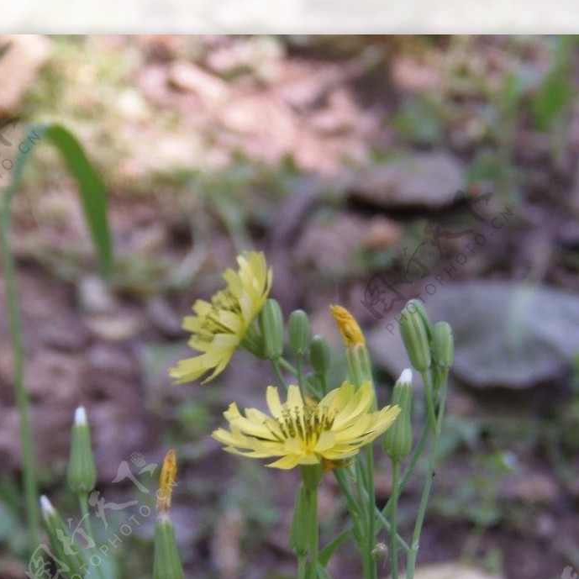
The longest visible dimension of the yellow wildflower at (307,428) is 2.4 centimetres.
